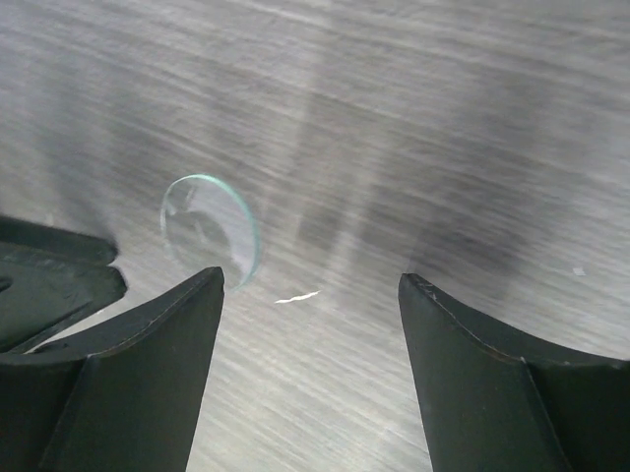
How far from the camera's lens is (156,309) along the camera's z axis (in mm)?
102

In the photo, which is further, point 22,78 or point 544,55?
point 22,78

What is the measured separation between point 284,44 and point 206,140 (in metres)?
0.058

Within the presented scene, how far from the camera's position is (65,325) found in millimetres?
144

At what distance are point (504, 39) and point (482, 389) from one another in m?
0.103

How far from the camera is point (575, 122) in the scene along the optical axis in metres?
0.116

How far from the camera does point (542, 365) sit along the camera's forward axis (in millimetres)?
58

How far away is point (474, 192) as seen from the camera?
5.28 inches

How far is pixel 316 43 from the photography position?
0.144 meters

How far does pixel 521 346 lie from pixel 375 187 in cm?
8.6

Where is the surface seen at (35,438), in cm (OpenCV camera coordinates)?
(-4.1, 3.0, 5.6)

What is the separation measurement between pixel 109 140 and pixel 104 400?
17.9 cm

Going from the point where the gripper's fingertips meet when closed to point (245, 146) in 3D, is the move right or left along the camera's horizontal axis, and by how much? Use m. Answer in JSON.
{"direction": "left", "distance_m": 0.029}

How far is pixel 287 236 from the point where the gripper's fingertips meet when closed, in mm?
32

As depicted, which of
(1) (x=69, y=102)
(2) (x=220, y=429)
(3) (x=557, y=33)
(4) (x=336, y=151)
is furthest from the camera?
(2) (x=220, y=429)

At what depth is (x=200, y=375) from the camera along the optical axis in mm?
124

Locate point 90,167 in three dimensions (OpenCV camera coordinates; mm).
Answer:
(-132, -40, 222)

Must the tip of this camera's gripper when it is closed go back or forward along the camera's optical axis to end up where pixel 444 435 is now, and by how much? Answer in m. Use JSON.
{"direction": "back", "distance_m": 0.051}

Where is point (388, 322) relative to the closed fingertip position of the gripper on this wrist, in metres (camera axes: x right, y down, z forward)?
(0.033, 0.019, 0.015)

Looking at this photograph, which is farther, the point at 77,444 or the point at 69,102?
the point at 69,102

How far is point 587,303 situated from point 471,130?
0.070 m

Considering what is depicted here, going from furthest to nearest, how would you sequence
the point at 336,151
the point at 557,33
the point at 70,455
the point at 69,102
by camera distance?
1. the point at 69,102
2. the point at 336,151
3. the point at 557,33
4. the point at 70,455

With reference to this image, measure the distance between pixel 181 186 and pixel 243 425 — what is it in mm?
143

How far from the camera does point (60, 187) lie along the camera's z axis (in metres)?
0.241

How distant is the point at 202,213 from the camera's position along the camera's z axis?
0.635ft

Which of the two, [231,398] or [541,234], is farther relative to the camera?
[231,398]

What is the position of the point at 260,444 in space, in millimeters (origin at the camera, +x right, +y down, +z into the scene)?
(-33, 124, 225)
